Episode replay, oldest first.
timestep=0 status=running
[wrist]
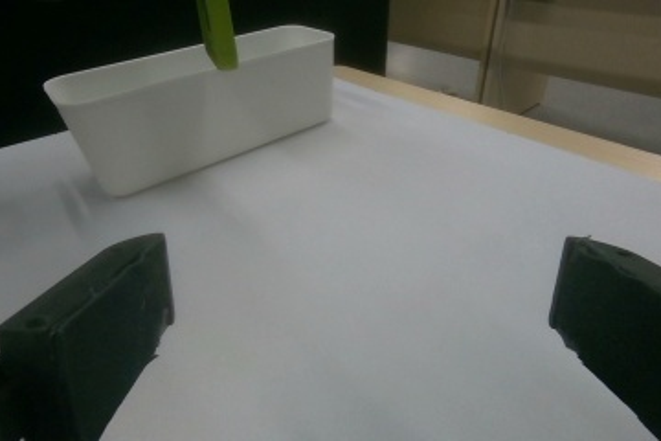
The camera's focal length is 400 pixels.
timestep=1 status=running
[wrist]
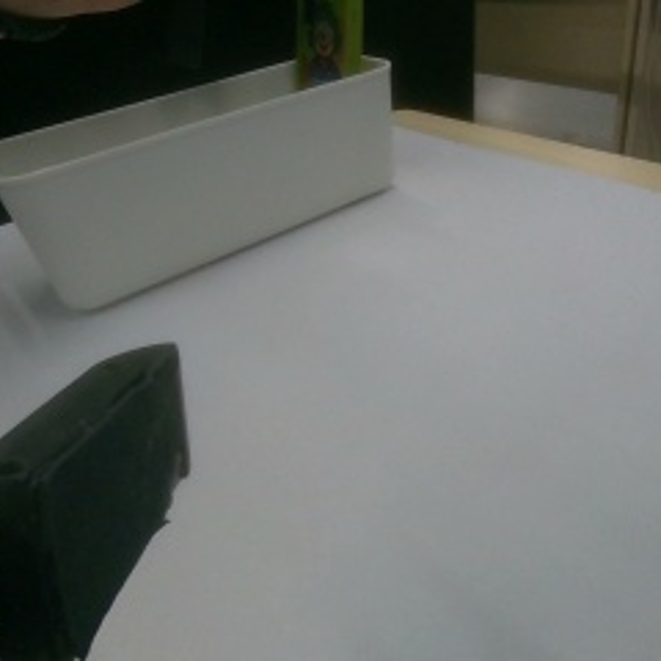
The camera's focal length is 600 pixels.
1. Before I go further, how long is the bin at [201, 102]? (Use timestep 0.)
Around 10.0 inches.
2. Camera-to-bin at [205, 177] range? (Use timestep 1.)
Around 14.9 inches.
